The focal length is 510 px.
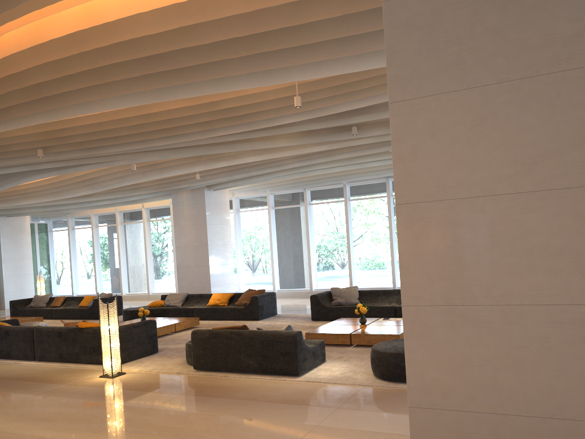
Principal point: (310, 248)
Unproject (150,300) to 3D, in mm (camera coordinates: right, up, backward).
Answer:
(-6011, -1944, -19091)

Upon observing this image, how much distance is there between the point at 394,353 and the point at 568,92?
148 inches

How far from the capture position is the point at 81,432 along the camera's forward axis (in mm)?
4904

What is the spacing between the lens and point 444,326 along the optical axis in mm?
3017

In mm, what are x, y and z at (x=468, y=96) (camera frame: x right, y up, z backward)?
(913, 874, -2916)

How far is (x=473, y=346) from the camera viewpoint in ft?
9.67

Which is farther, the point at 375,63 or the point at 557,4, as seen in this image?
the point at 375,63

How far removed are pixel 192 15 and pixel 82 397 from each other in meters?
4.54

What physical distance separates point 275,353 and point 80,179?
935 centimetres

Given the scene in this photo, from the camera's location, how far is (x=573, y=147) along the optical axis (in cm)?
269

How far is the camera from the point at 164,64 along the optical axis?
5.52 metres

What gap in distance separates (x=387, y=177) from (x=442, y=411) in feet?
41.1

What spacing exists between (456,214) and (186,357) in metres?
5.61

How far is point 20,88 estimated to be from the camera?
6.03m

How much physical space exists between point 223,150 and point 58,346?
14.4 ft

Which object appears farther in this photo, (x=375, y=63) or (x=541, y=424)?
(x=375, y=63)

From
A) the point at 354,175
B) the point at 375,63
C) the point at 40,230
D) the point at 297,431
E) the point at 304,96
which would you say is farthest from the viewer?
the point at 40,230

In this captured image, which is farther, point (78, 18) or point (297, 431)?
point (78, 18)

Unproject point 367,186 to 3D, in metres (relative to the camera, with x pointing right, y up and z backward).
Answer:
(1.76, 1.92, -15.64)

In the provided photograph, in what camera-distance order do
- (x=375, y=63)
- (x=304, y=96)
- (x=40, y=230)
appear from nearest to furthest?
1. (x=375, y=63)
2. (x=304, y=96)
3. (x=40, y=230)

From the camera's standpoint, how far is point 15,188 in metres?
14.8

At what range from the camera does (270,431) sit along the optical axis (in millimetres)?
4604

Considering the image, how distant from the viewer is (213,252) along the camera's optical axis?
1527 centimetres
